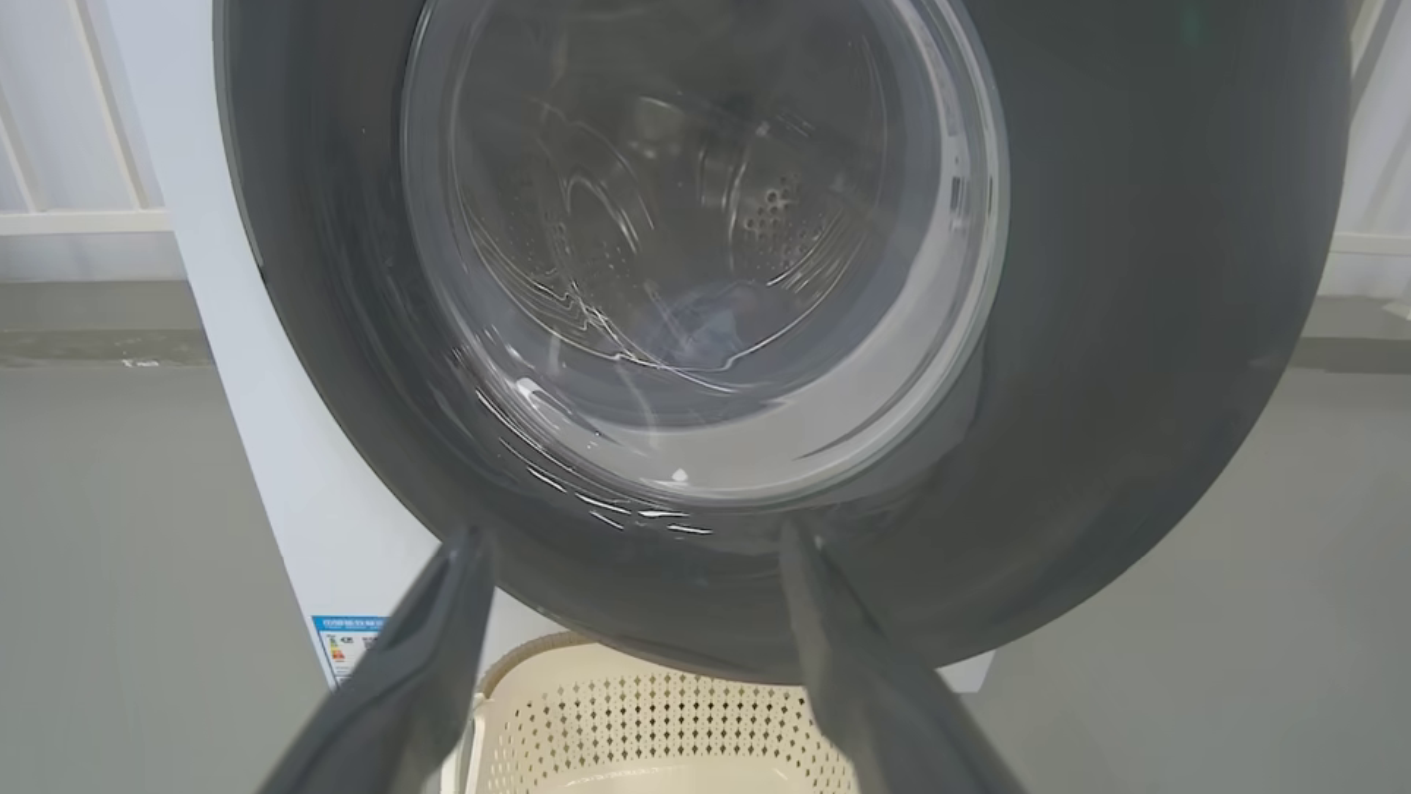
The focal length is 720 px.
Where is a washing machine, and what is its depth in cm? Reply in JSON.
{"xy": [734, 217], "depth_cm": 44.4}
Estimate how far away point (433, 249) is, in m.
0.411
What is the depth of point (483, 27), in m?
0.366
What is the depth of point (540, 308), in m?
0.450
